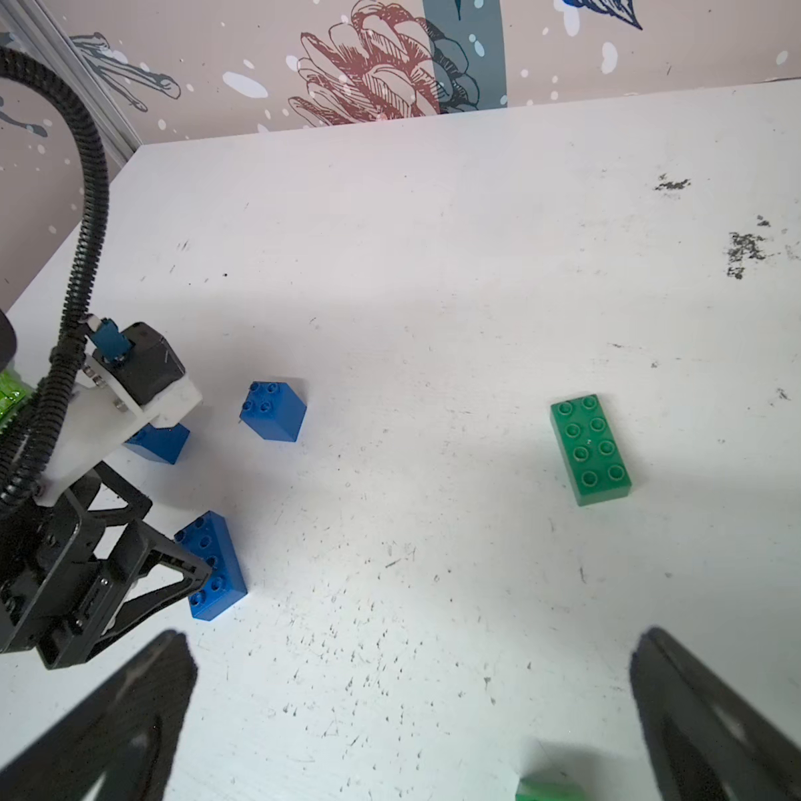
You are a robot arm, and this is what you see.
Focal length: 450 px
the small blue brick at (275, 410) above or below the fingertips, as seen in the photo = above
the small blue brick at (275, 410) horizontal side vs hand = left
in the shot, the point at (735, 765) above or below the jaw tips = below
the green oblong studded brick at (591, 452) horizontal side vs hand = right
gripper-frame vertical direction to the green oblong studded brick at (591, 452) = down
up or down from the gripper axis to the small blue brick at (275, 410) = down
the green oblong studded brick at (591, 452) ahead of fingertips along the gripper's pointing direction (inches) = 7.2
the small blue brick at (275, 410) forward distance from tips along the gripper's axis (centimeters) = 24.4
